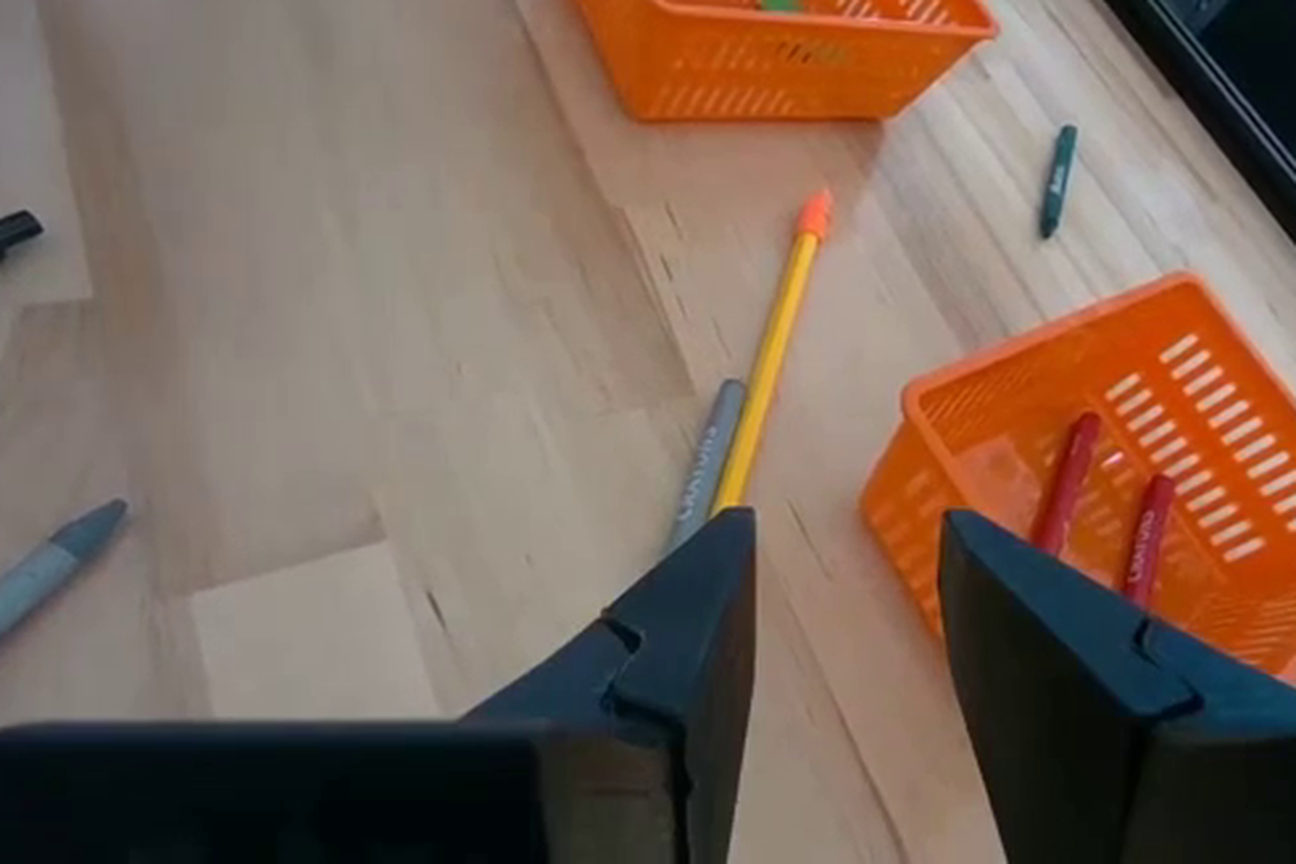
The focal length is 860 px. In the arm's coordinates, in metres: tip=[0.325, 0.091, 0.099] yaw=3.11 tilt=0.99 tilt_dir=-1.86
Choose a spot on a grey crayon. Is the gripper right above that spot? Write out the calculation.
Grey crayon: pixel (30, 583)
Going straight down, the gripper lands at: (641, 732)
Gap right in the picture: about -0.125 m
Gap up in the picture: about 0.015 m
Picture right, in the arm's axes = (cos(yaw), sin(yaw)) = (cos(3.11), sin(3.11)) = (-1.000, 0.032)
Picture up, in the arm's axes = (-sin(yaw), cos(yaw)) = (-0.032, -1.000)
Move = gap right * picture right + gap up * picture up = -0.125 * (-1.000, 0.032) + 0.015 * (-0.032, -1.000) = (0.125, -0.019) m
New position = tip + move = (0.325, 0.091) + (0.125, -0.019) = (0.450, 0.072) m
Distance to move = sqrt(0.125^2 + (-0.019)^2) = 0.126 m
Lined up (within 0.02 m)? 0.126 >= 0.02, so no
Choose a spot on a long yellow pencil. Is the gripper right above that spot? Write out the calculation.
Long yellow pencil: pixel (815, 217)
Going straight down, the gripper lands at: (641, 732)
Gap right in the picture: about 0.045 m
Gap up in the picture: about 0.179 m
Picture right, in the arm's axes = (cos(yaw), sin(yaw)) = (cos(3.11), sin(3.11)) = (-1.000, 0.032)
Picture up, in the arm's axes = (-sin(yaw), cos(yaw)) = (-0.032, -1.000)
Move = gap right * picture right + gap up * picture up = 0.045 * (-1.000, 0.032) + 0.179 * (-0.032, -1.000) = (-0.051, -0.178) m
New position = tip + move = (0.325, 0.091) + (-0.051, -0.178) = (0.274, -0.087) m
Distance to move = sqrt((-0.051)^2 + (-0.178)^2) = 0.185 m
Lined up (within 0.02 m)? 0.185 >= 0.02, so no
